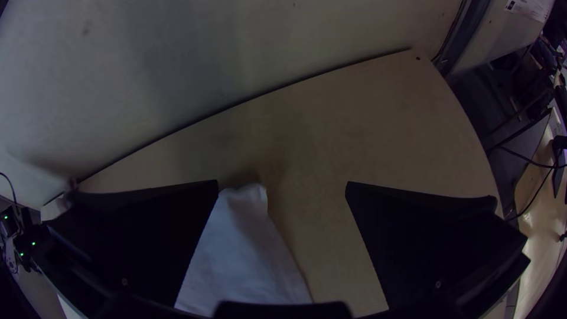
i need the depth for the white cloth 16.9 cm
